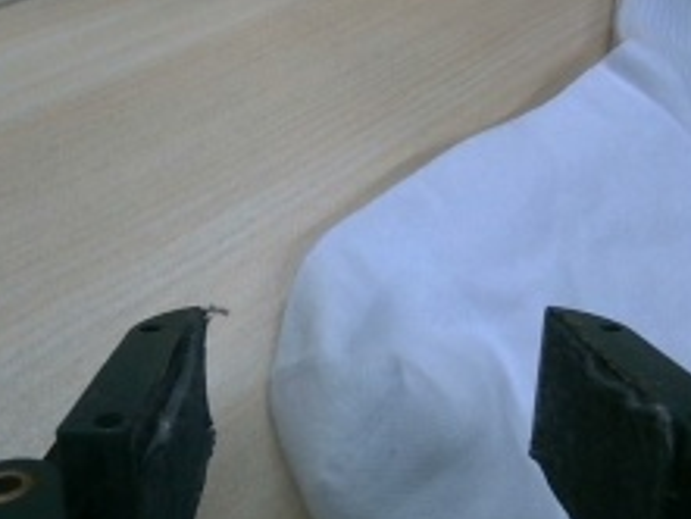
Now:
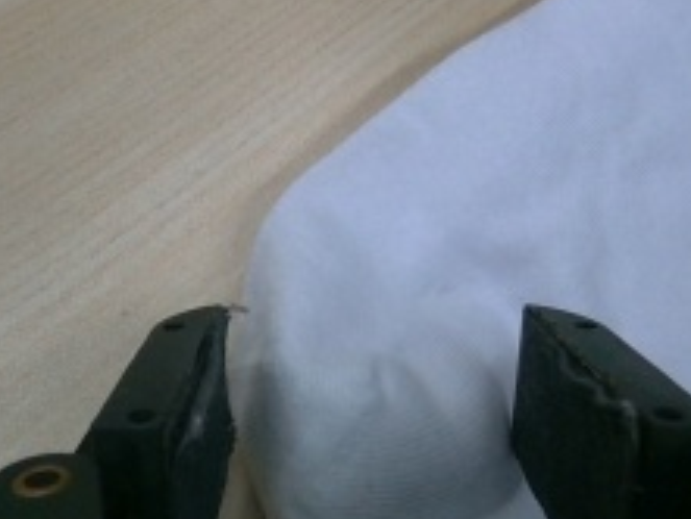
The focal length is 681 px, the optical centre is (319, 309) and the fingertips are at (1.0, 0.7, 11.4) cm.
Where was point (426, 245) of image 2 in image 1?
[436, 285]
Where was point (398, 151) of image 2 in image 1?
[414, 212]
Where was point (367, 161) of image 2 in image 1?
[389, 217]
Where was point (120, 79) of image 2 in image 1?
[151, 162]
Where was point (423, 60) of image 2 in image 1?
[434, 150]
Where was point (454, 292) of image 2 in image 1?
[458, 324]
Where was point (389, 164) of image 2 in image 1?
[407, 221]
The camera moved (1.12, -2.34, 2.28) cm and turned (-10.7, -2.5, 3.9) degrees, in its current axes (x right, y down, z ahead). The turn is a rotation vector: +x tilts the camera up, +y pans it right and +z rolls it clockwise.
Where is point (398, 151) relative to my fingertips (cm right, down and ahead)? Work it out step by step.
Match in image 1: (414, 212)
Lens distortion: small
Without the rotation = (414, 212) rotated by (10.7, 2.5, -3.9) degrees = (438, 68)
Disparity in y = 68 − 151 = -83 px
Pixels from centre = 68 − 309 = -241 px
Depth = (focal length × move down − pixels from centre × move ahead) ÷ disparity = (681 × (-2.34) − (-241) × 2.28) ÷ (-83) = (-1593.54 − (-549.48)) ÷ (-83) = -1044.06 ÷ (-83) = 12.6 cm
Right of the camera = (x − centre x) × depth ÷ focal length = (398 − 319) × 12.6 ÷ 681 = 1.5 cm
Down from the camera = (y − centre y) × depth ÷ focal length = (151 − 309) × 12.6 ÷ 681 = -2.9 cm
From the fingertips = (right, down, depth) − fingertips = (1.5, -2.9, 12.6) − (1.0, 0.7, 11.4) = (0.5, -3.6, 1.2) cm
Would the fingertips close on that exact spot? no
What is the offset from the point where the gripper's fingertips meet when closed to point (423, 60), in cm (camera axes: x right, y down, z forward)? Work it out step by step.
Match in image 1: (434, 150)
Lens distortion: small
Without the rotation = (434, 150) rotated by (10.7, 2.5, -3.9) degrees = (457, -3)
Disparity in y = -3 − 60 = -63 px
Pixels from centre = -3 − 309 = -312 px
Depth = (focal length × move down − pixels from centre × move ahead) ÷ disparity = (681 × (-2.34) − (-312) × 2.28) ÷ (-63) = (-1593.54 − (-711.36)) ÷ (-63) = -882.18 ÷ (-63) = 14.0 cm
Right of the camera = (x − centre x) × depth ÷ focal length = (423 − 319) × 14.0 ÷ 681 = 2.1 cm
Down from the camera = (y − centre y) × depth ÷ focal length = (60 − 309) × 14.0 ÷ 681 = -5.1 cm
From the fingertips = (right, down, depth) − fingertips = (2.1, -5.1, 14.0) − (1.0, 0.7, 11.4) = (1.1, -5.8, 2.6) cm
Would the fingertips close on that exact spot? no
